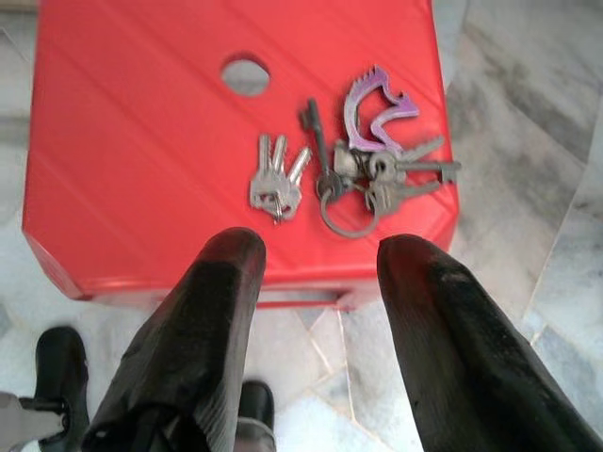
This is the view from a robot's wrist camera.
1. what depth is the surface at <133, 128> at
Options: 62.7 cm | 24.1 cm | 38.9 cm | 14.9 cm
24.1 cm
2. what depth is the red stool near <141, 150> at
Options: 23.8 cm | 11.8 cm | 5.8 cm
23.8 cm
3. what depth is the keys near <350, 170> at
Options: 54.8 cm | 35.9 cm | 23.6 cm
23.6 cm
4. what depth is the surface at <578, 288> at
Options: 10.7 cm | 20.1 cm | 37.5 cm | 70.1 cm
70.1 cm
